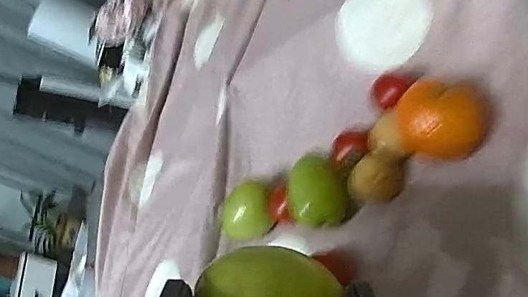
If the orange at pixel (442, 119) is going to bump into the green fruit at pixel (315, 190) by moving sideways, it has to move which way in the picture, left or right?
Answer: left
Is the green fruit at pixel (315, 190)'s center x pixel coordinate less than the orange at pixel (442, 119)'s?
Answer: yes
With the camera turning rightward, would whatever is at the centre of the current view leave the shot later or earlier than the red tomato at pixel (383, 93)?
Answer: earlier
